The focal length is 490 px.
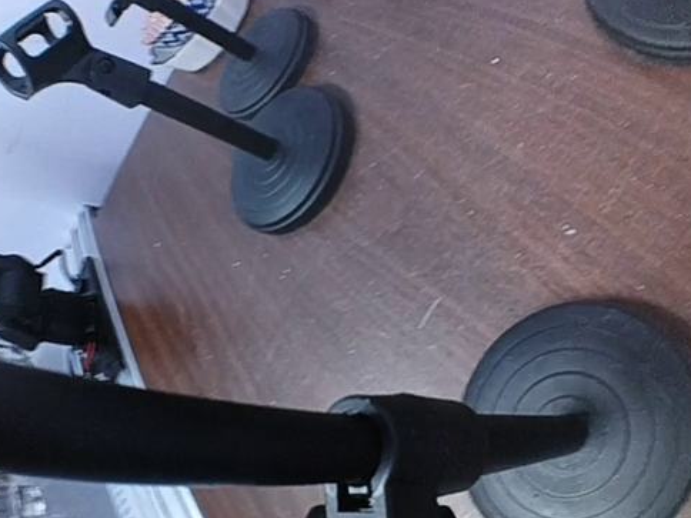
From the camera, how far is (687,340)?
6.38 inches

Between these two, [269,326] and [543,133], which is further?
[269,326]

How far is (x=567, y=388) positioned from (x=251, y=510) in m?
0.228

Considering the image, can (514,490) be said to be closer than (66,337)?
Yes

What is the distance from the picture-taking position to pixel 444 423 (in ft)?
0.274

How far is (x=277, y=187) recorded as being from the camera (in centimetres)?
32.0

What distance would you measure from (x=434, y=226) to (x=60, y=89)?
0.539 m

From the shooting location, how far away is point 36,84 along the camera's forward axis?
0.200 m

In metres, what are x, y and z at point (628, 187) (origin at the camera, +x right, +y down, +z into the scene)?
(0.128, -0.033, 0.193)

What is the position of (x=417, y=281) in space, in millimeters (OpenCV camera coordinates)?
(38, 12, 256)

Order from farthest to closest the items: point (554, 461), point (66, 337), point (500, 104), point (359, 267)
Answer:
1. point (66, 337)
2. point (359, 267)
3. point (500, 104)
4. point (554, 461)

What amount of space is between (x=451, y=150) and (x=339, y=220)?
8.4 cm

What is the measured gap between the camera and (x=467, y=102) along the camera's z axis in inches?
10.29

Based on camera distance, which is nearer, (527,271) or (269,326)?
(527,271)

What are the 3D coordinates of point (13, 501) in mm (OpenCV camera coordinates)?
(-509, 361, 553)

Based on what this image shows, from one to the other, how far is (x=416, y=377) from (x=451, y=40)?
0.671ft

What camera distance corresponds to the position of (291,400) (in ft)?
0.966

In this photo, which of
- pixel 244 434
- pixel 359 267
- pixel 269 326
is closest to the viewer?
pixel 244 434

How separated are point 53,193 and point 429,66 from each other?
0.577 meters

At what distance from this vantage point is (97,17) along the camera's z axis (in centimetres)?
49.6

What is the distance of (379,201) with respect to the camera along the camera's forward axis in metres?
0.287

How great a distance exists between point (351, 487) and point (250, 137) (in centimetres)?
27.5

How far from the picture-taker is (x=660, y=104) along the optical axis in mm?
188
